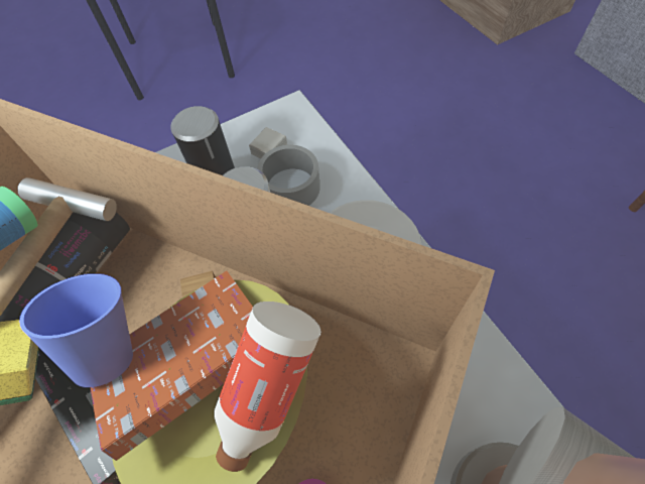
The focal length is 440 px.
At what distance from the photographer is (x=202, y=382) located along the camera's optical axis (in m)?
0.42

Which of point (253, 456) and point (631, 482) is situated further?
point (253, 456)

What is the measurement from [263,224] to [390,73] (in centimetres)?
153.8

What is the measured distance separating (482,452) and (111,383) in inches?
15.39

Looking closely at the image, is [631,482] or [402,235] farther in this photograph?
[402,235]

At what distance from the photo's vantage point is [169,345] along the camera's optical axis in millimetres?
463

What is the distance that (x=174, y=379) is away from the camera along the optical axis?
426 mm

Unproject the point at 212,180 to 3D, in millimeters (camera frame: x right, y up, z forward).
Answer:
(-107, 59, 428)

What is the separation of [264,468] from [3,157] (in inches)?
19.71

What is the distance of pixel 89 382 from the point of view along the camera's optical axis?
433mm

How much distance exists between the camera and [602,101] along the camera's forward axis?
1.67 m

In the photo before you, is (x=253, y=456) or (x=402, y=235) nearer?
(x=253, y=456)

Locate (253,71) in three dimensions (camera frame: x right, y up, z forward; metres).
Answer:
(-0.289, 0.716, 1.843)

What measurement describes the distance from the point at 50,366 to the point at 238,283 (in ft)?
0.80

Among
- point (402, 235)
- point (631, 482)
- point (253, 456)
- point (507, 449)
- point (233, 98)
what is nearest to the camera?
point (631, 482)

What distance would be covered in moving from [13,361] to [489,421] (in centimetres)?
50.2

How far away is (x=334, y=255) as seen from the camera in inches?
17.67

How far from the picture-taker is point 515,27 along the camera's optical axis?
182.8 cm

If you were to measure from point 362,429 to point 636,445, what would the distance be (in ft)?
3.16

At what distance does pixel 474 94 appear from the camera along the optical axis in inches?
67.55

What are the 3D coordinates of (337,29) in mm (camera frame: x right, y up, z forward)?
(65, 945, 1959)

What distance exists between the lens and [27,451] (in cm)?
51.2

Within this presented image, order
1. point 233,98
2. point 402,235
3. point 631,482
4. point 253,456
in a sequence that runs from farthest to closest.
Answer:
point 233,98, point 402,235, point 253,456, point 631,482
